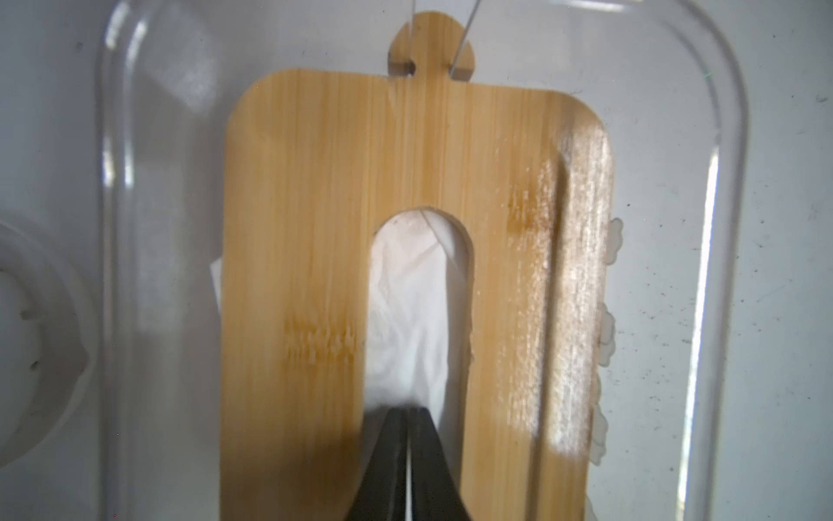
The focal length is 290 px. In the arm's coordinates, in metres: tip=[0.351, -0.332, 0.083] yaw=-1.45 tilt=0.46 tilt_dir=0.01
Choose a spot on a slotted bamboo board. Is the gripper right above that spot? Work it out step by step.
Slotted bamboo board: pixel (348, 149)
Spot straight below the gripper: (411, 420)
Error right in the image ≈ -0.019 m
Error up in the image ≈ 0.080 m
Image right, in the arm's axes = (cos(yaw), sin(yaw)) = (cos(-1.45), sin(-1.45)) = (0.121, -0.993)
Image up, in the arm's axes = (-sin(yaw), cos(yaw)) = (0.993, 0.121)
Move = error right · image right + error up · image up = -0.019 · (0.121, -0.993) + 0.080 · (0.993, 0.121) = (0.077, 0.029) m
Target = tip + move = (0.351, -0.332) + (0.077, 0.029) = (0.428, -0.303) m
Length of the move = √(0.077² + 0.029²) = 0.082 m
Lined up (within 0.02 m)? 0.082 ≥ 0.02, so no
